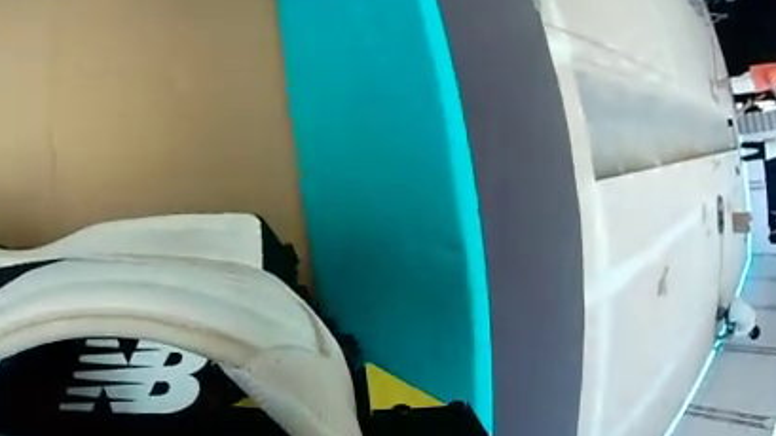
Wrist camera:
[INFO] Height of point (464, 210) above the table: 13.4 centimeters
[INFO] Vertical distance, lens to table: 22.9 centimeters
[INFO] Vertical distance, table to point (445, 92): 13.4 centimeters
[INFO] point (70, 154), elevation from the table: 0.0 centimeters
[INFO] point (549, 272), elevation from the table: 0.0 centimeters
